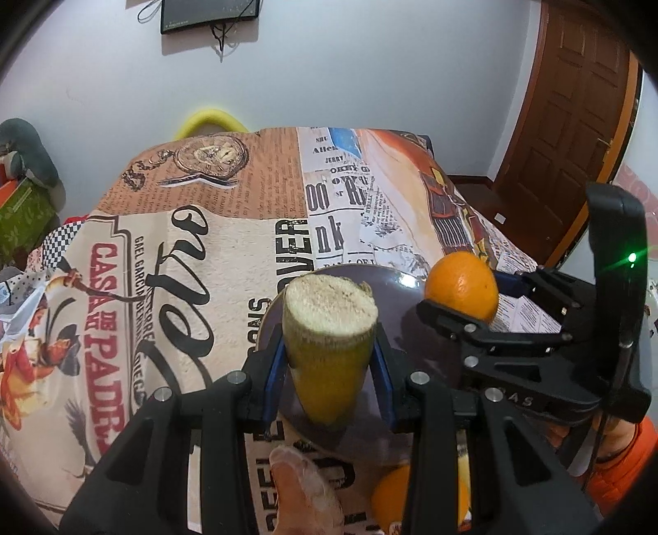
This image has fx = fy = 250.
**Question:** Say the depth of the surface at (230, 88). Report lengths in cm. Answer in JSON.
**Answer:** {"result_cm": 82.4}

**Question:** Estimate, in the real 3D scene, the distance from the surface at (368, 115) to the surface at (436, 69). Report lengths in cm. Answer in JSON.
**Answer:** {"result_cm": 52.3}

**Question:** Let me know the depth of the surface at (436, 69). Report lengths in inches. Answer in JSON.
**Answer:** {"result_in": 39.7}

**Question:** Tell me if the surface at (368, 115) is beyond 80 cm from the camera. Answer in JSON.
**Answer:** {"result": true}

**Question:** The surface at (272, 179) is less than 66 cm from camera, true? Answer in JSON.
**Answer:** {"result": true}

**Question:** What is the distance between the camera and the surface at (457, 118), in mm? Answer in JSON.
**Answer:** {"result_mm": 1302}

